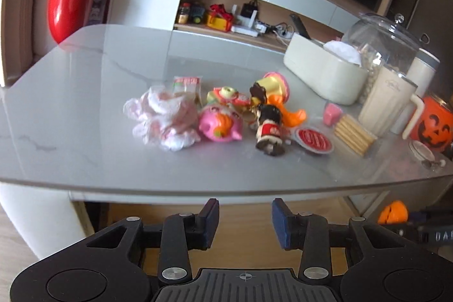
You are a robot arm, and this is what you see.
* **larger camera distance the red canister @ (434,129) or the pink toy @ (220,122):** red canister
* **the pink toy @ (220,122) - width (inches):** 1.5
